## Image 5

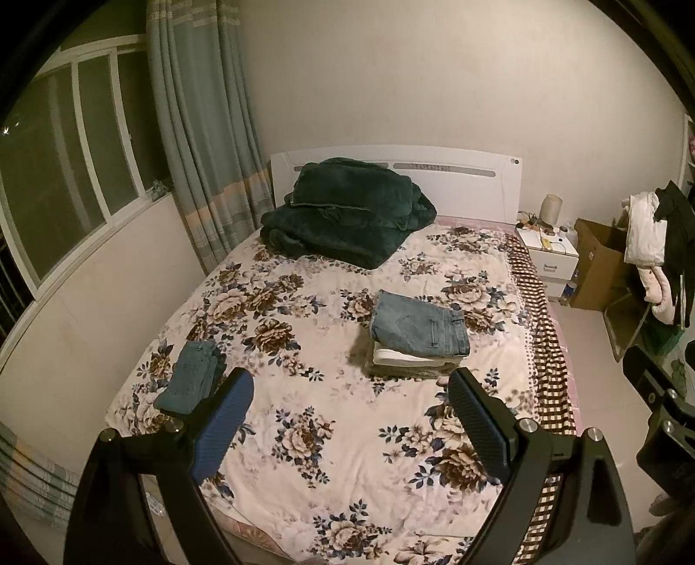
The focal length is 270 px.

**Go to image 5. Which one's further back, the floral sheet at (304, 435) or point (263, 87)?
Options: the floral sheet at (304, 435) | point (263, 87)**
point (263, 87)

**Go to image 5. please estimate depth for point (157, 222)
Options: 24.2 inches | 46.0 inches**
46.0 inches

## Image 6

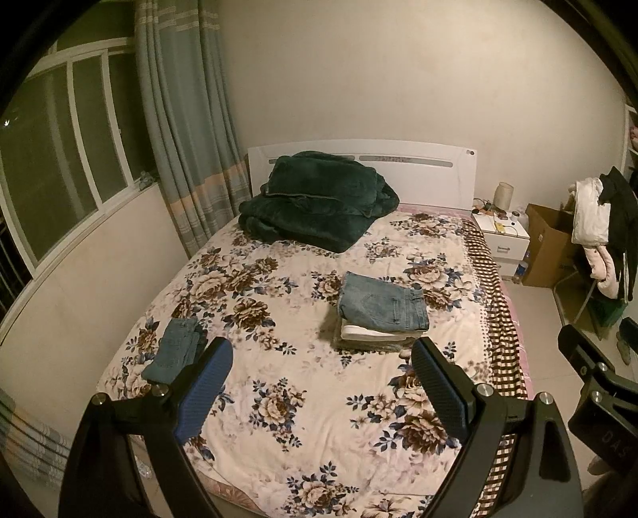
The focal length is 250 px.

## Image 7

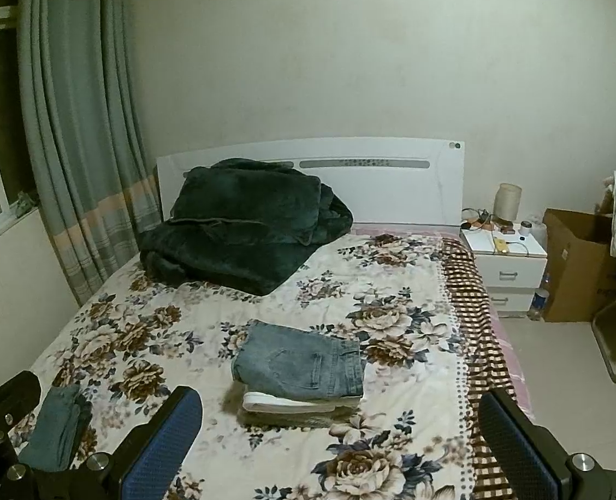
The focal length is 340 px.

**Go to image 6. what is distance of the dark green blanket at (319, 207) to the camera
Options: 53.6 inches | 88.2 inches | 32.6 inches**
53.6 inches

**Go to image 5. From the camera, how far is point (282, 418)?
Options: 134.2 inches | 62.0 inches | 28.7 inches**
28.7 inches

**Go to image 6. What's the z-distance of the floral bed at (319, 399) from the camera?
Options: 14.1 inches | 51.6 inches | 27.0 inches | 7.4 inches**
27.0 inches

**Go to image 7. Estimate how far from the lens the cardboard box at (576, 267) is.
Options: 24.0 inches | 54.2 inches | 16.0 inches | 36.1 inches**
54.2 inches

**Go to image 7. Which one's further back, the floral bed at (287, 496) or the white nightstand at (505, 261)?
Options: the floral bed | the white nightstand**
the white nightstand

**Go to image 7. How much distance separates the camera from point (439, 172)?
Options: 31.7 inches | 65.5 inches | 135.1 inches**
65.5 inches

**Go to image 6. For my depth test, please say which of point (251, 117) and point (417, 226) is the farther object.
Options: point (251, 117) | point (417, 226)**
point (251, 117)

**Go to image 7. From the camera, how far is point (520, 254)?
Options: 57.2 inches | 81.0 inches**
57.2 inches

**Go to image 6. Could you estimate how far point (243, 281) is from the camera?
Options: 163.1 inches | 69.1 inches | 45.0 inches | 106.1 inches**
45.0 inches

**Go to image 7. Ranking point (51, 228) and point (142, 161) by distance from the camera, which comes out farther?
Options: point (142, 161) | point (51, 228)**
point (142, 161)

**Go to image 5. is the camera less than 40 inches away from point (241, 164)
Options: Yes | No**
No

